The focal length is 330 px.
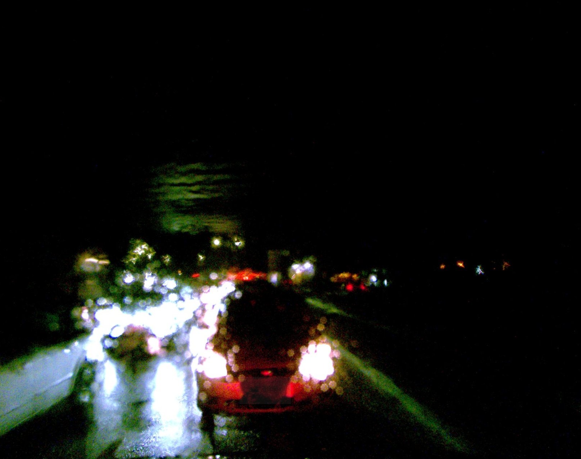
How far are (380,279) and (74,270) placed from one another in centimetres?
5147

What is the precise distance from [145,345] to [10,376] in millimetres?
5261

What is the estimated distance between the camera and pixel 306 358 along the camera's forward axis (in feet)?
11.9

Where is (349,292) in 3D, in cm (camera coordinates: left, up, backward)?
(-486, -513, -2680)

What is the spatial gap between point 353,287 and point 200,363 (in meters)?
28.3

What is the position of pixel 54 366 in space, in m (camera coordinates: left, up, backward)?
(2.65, -1.51, -3.33)

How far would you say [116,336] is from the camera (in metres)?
7.45

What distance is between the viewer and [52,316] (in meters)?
3.86

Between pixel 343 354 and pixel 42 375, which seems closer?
pixel 42 375

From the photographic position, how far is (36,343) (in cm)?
369

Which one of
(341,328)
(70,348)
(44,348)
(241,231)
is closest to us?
(44,348)

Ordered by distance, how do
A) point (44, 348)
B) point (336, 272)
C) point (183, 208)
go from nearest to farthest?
point (44, 348) → point (183, 208) → point (336, 272)

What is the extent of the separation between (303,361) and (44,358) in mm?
2887

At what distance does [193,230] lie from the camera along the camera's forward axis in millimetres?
21659

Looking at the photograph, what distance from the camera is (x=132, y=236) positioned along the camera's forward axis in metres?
23.2

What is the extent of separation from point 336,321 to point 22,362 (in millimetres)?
9826

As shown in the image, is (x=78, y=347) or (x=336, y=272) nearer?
(x=78, y=347)

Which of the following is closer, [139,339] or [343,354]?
[343,354]

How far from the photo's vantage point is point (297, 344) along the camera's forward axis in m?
4.04

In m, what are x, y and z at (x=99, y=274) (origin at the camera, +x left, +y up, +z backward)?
(13.93, -3.12, -22.92)

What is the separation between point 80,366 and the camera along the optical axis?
12.6 ft

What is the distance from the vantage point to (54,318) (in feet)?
12.5

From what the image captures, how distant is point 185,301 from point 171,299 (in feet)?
4.97
